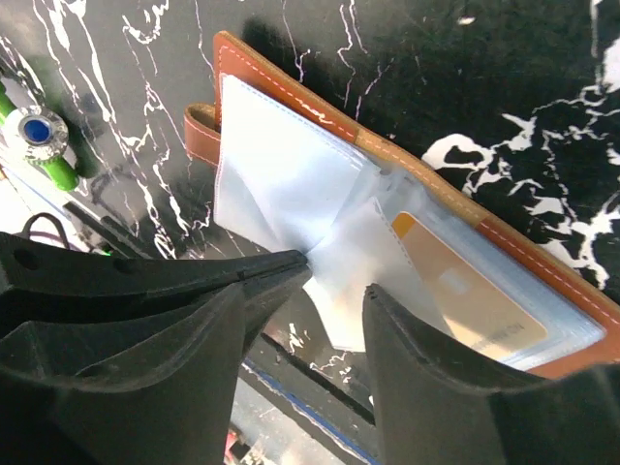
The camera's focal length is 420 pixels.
If you measured from the camera, how much farther would the point at (x=262, y=379) be than the point at (x=505, y=346)? (Unit: cm) Tell me briefly.
Looks like 26.0 centimeters.
Tell me the distance from the viewpoint to the point at (x=341, y=103). (Unit: cm) Tell me briefly.
Maybe 13.1 centimeters.
is the camera less than 8.5 centimeters away from the point at (x=365, y=110)
Write 1 for yes and 0 for no.
0
I need to know which is nearer the camera, the point at (x=247, y=71) or the point at (x=473, y=149). Answer in a sentence.
That's the point at (x=473, y=149).
How far is it from the point at (x=473, y=149) over to the point at (x=341, y=103)? (Unit: cm) Tell me briefly.
Straight line: 4.3 centimeters.
Work out how far the point at (x=533, y=88) is from the camera's viewpoint. (Unit: cm) Answer in a sentence.
I'd estimate 9.3 centimeters.
Measure how far the point at (x=262, y=379) and the point at (x=247, y=71) are from each other. (Unit: cm) Answer in a sentence.
The distance is about 31.9 centimeters.
